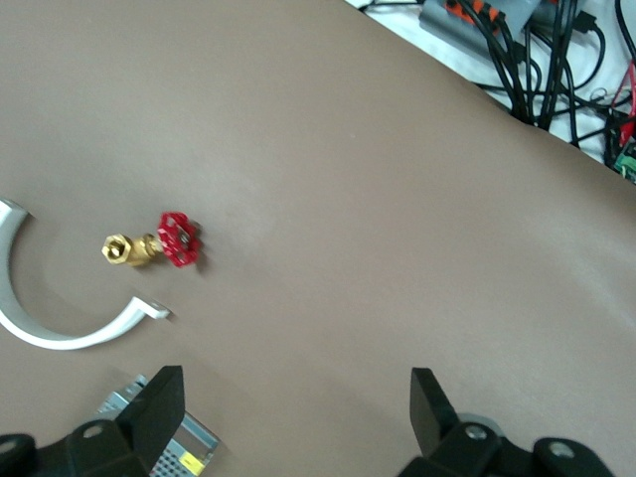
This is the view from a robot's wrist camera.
Prompt: please estimate depth for the surface at (x=268, y=240)
Roughly is fine. Say it as you would aloud.
Response: Three hundred seventy-one millimetres

Prompt: the depth at the white curved bracket at pixel (x=60, y=336)? Roughly is fine. Say it as you would aloud.
Response: Three hundred sixty-two millimetres

Prompt: hey which is further back, the surface at (x=613, y=413) or the surface at (x=570, y=444)
Response: The surface at (x=613, y=413)

Prompt: the depth at the surface at (x=258, y=146)? Roughly is fine. Say it as you would aloud.
Response: Three hundred seventy-nine millimetres

Prompt: Tell me how far into the scene the surface at (x=469, y=75) sits, measured from the camera. Roughly is fine. Say it as you would aloud.
Response: Three hundred ninety millimetres

Prompt: Guess how far the surface at (x=429, y=180) is from the lens. Roughly is fine. Say it as you would aloud.
Response: Three hundred seventy-three millimetres

Prompt: So how far away from us is the surface at (x=244, y=29) in this picture? Roughly is fine. Say it as you would aloud.
Response: Three hundred ninety-one millimetres

